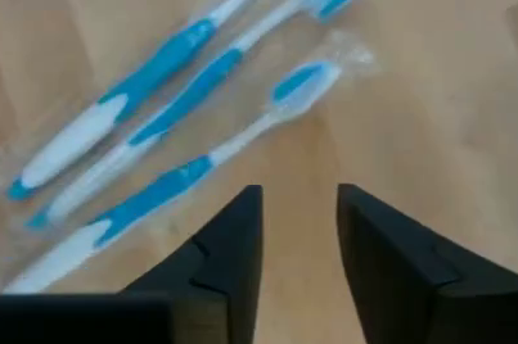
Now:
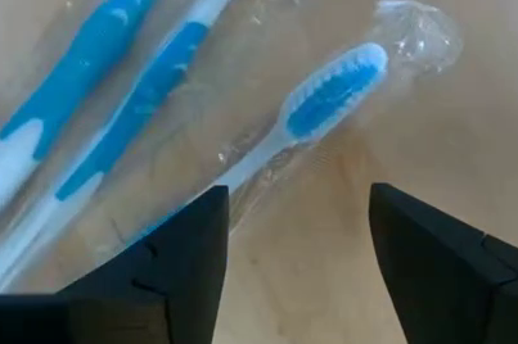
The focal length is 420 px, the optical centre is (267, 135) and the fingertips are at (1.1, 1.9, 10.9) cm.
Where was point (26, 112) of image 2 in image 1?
[120, 88]
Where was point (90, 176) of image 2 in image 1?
[154, 133]
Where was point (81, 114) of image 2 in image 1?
[154, 95]
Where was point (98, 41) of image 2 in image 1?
[175, 52]
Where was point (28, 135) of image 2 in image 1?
[118, 103]
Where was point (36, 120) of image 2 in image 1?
[125, 94]
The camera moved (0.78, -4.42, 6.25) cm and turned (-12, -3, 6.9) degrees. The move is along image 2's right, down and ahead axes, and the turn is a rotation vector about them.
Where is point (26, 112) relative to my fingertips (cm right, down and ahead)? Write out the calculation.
Match in image 1: (120, 88)
Lens distortion: small
Corrected for the turn = (120, 88) rotated by (12, 3, -6.9) degrees = (129, 15)
Shift in x = 129 - 26 = 103 px
Pixels from centre = 129 - 267 = -138 px
Depth = (focal length · move right - pixels from centre · move ahead) / shift = (420 · 0.78 - (-138) · 6.25) / 103 = (327.6 - (-862.5)) / 103 = 1190.1 / 103 = 11.6 cm
Right of the camera = (x - centre x) · depth / focal length = (26 - 267) · 11.6 / 420 = -6.7 cm
Down from the camera = (y - centre y) · depth / focal length = (112 - 135) · 11.6 / 420 = -0.6 cm
Offset = (right, down, depth) - fingertips = (-6.7, -0.6, 11.6) - (1.1, 1.9, 10.9) = (-7.8, -2.5, 0.7) cm
Is that point where the fingertips would close? no
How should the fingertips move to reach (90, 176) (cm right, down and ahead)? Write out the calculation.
Match in image 1: (154, 133)
Lens distortion: small
Corrected for the turn = (154, 133) rotated by (12, 3, -6.9) degrees = (171, 57)
Shift in y = 57 - 176 = -119 px
Pixels from centre = 57 - 135 = -78 px
Depth = (focal length · move down - pixels from centre · move ahead) / shift = (420 · (-4.42) - (-78) · 6.25) / (-119) = (-1856.4 - (-487.5)) / (-119) = -1368.9 / (-119) = 11.5 cm
Right of the camera = (x - centre x) · depth / focal length = (90 - 267) · 11.5 / 420 = -4.8 cm
Down from the camera = (y - centre y) · depth / focal length = (176 - 135) · 11.5 / 420 = 1.1 cm
Offset = (right, down, depth) - fingertips = (-4.8, 1.1, 11.5) - (1.1, 1.9, 10.9) = (-5.9, -0.8, 0.6) cm
Is that point where the fingertips would close? no
